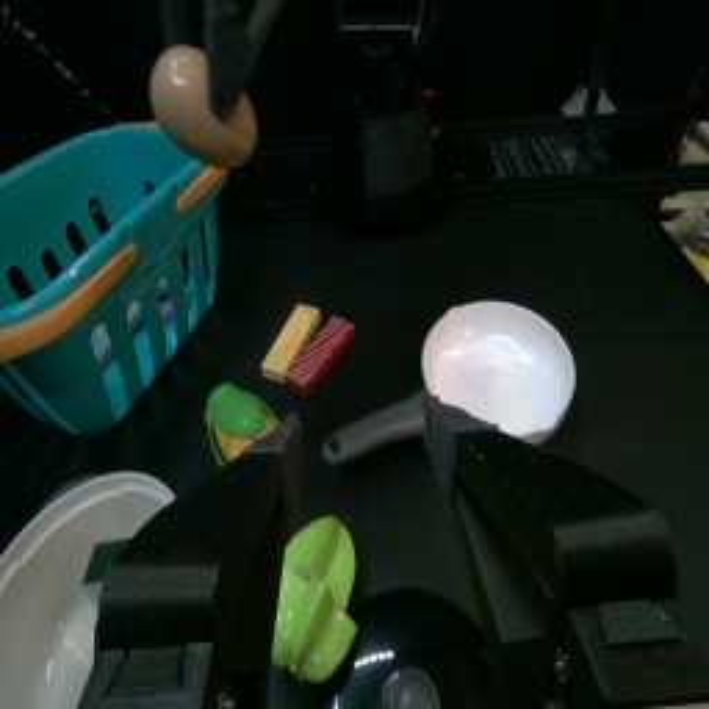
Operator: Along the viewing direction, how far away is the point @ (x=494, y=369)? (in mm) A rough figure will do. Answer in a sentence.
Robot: The point @ (x=494, y=369) is at a depth of 377 mm.
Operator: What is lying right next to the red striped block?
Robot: A yellow block
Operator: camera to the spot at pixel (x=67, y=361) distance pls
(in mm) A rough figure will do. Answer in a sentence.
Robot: Seen from the camera, the spot at pixel (x=67, y=361) lies at a depth of 319 mm.
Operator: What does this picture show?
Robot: A robot gripper reaches over a black table holding a white toy pan, some colorful toy pieces, a white dish and a teal basket, while another gripper holds a brown egg-shaped object.
